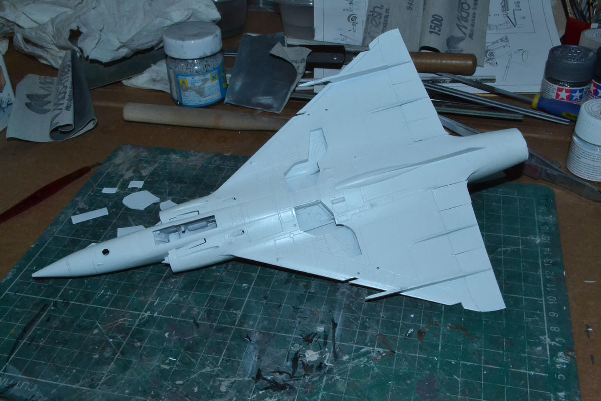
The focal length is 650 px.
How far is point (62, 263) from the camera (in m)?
0.34
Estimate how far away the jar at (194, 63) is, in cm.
52.9
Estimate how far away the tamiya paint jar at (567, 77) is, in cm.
50.6
